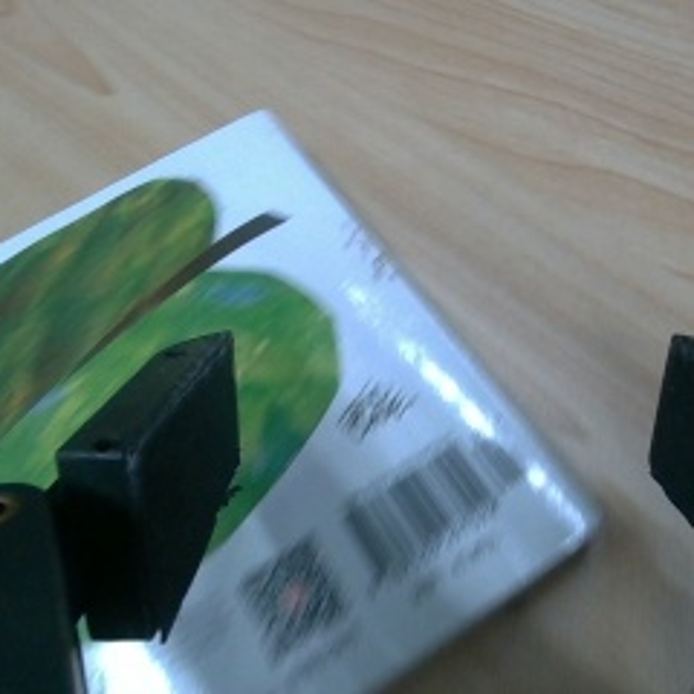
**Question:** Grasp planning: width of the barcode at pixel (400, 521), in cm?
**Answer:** 1.5 centimetres

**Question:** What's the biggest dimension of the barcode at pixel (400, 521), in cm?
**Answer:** 3.4 centimetres

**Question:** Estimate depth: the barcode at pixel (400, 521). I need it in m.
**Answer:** 0.122 metres

